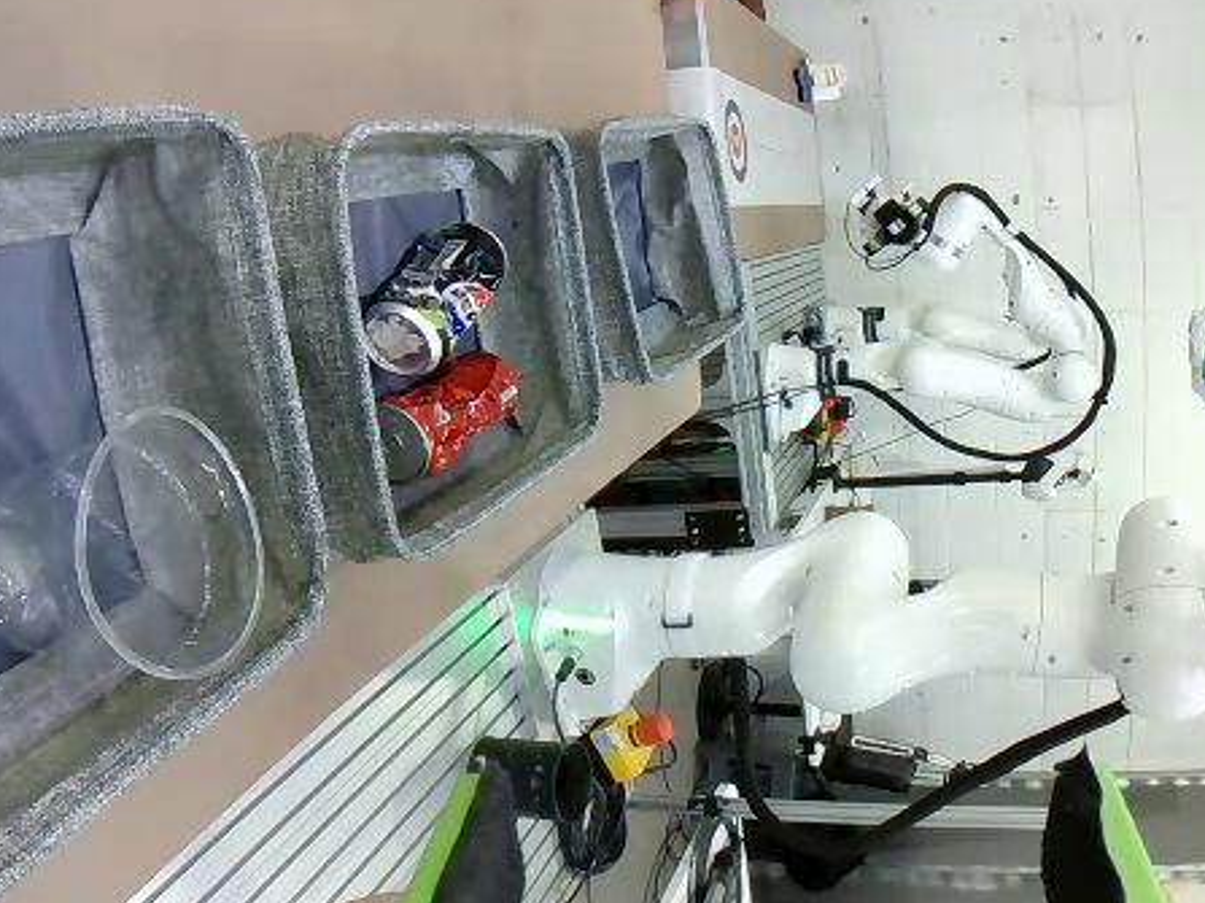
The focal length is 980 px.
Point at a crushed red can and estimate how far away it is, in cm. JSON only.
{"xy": [438, 413], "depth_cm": 54.9}
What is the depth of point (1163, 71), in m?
3.221
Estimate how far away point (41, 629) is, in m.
0.326
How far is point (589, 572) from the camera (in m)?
1.060
